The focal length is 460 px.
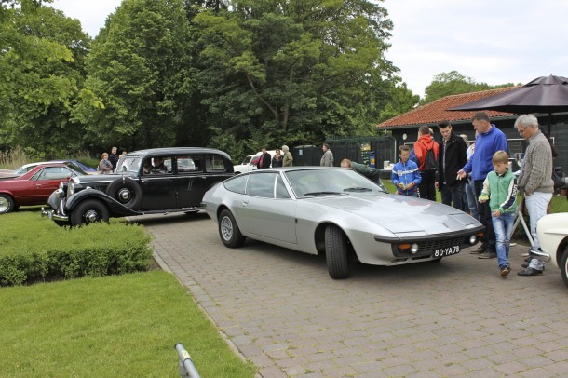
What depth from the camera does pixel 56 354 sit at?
385 centimetres

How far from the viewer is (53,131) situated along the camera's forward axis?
131 feet

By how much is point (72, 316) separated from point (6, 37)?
5545mm

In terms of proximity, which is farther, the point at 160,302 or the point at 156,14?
the point at 156,14

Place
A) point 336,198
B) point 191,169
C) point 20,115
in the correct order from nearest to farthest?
point 336,198 → point 191,169 → point 20,115

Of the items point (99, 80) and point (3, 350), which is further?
point (99, 80)

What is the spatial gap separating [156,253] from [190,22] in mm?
33624

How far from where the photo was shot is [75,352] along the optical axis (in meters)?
3.87

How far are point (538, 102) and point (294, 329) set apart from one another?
5.90m

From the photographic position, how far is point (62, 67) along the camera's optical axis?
36844 millimetres

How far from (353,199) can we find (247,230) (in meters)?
2.12

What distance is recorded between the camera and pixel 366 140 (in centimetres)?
2527

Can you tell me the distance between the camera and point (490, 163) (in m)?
6.95

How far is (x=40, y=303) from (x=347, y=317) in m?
3.44

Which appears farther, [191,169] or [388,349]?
[191,169]

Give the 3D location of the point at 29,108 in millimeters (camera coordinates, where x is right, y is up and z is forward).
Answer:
(-20520, 6490, 37375)

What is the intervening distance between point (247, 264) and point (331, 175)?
1960 millimetres

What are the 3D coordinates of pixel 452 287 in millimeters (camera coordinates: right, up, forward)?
(1997, -1167, 5512)

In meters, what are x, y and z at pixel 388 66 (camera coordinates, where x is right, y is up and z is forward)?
(8.56, 10.01, 37.91)

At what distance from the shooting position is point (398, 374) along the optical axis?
340 cm

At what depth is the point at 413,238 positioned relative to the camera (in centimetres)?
527

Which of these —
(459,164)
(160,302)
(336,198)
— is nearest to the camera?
(160,302)

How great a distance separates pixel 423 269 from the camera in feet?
20.8
